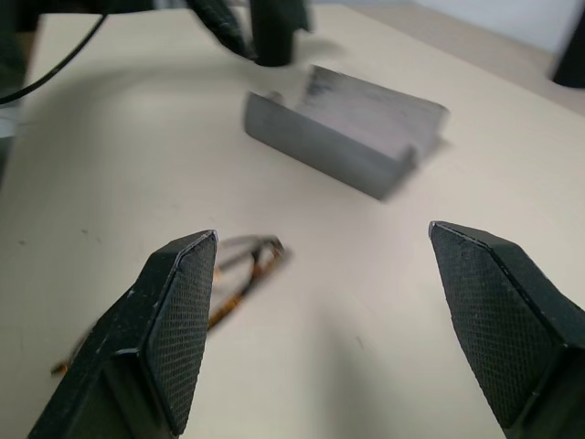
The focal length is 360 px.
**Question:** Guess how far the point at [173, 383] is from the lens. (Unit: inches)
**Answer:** 2.6 inches

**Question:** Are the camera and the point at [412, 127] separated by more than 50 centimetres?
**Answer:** no

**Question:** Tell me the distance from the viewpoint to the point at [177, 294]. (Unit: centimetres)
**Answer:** 7.0 centimetres

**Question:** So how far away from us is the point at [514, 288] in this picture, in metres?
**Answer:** 0.065 metres

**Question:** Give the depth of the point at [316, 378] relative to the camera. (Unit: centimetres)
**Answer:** 17.4 centimetres

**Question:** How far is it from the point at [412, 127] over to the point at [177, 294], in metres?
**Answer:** 0.317 metres

